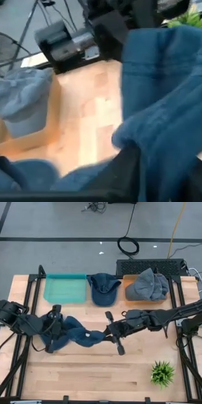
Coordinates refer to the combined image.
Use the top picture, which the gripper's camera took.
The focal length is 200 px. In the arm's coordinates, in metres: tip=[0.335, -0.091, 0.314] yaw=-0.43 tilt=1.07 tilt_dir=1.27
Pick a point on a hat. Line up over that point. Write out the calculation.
Hat: pixel (177, 104)
Where the gripper would land: (147, 146)
Error right in the image ≈ 0.018 m
Error up in the image ≈ 0.003 m
Image right, in the arm's axes = (cos(yaw), sin(yaw)) = (cos(-0.43), sin(-0.43)) = (0.909, -0.417)
Image up, in the arm's axes = (-sin(yaw), cos(yaw)) = (0.417, 0.909)
Move = error right * image right + error up * image up = 0.018 * (0.909, -0.417) + 0.003 * (0.417, 0.909) = (0.018, -0.005) m
Goal = tip + move = (0.335, -0.091) + (0.018, -0.005) = (0.353, -0.096) m
Distance to move = sqrt(0.018^2 + (-0.005)^2) = 0.019 m
Lined up before moving (within 0.02 m)? 0.019 < 0.02, so yes
